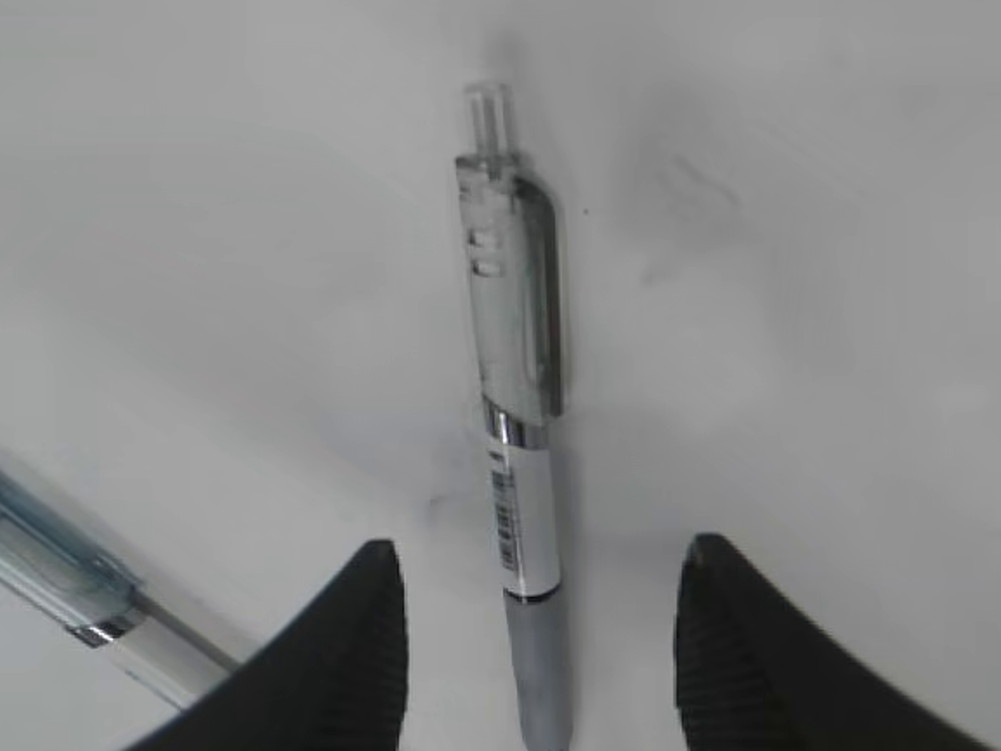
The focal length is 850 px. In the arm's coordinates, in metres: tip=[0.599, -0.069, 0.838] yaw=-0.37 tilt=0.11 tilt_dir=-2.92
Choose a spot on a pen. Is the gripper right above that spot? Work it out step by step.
Pen: at (509, 215)
Spot straight below the gripper: (550, 426)
Error right in the picture ≈ -0.008 m
Error up in the picture ≈ 0.038 m
Picture right, in the arm's axes = (cos(yaw), sin(yaw)) = (cos(-0.37), sin(-0.37)) = (0.932, -0.362)
Picture up, in the arm's axes = (-sin(yaw), cos(yaw)) = (0.362, 0.932)
Move = error right × picture right + error up × picture up = -0.008 × (0.932, -0.362) + 0.038 × (0.362, 0.932) = (0.006, 0.038) m
Target = tip + move = (0.599, -0.069) + (0.006, 0.038) = (0.605, -0.031) m
Length of the move = √(0.006² + 0.038²) = 0.038 m
Lined up (within 0.02 m)? 0.038 ≥ 0.02, so no
